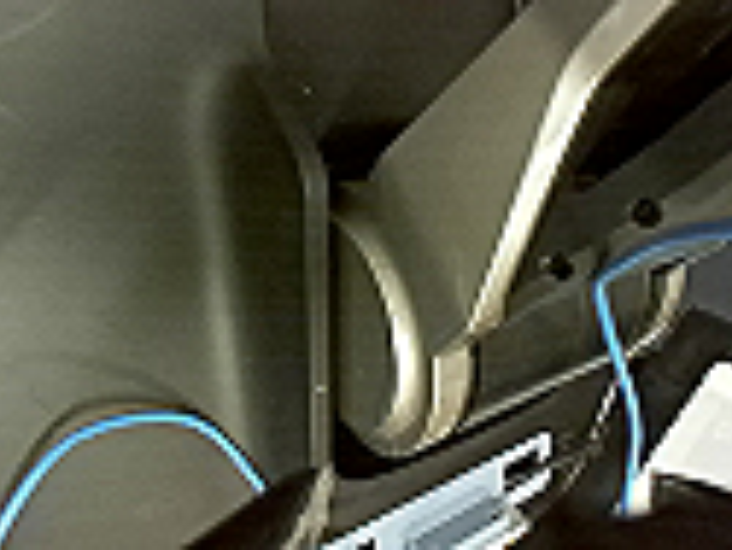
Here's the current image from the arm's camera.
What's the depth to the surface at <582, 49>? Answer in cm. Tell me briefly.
Depth: 13.0 cm.

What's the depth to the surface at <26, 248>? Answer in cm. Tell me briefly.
Depth: 19.6 cm.

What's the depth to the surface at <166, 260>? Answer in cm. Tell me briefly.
Depth: 22.1 cm.

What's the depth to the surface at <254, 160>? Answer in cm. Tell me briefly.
Depth: 21.5 cm.

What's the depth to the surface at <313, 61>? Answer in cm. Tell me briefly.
Depth: 26.8 cm.

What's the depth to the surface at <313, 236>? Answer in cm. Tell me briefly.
Depth: 21.0 cm.

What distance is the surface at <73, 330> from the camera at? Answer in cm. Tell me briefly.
Roughly 21.0 cm.

